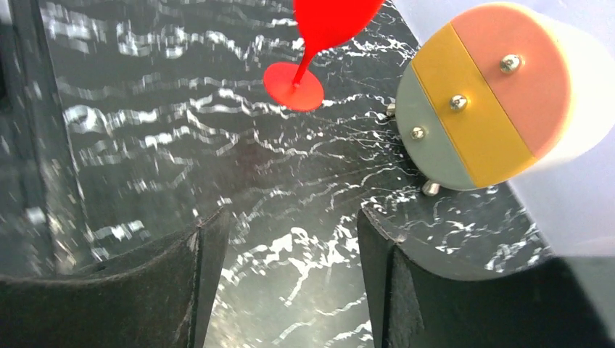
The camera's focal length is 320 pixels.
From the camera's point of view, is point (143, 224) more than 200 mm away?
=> yes
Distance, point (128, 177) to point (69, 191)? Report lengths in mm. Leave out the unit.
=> 51
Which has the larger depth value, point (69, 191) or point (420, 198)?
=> point (420, 198)
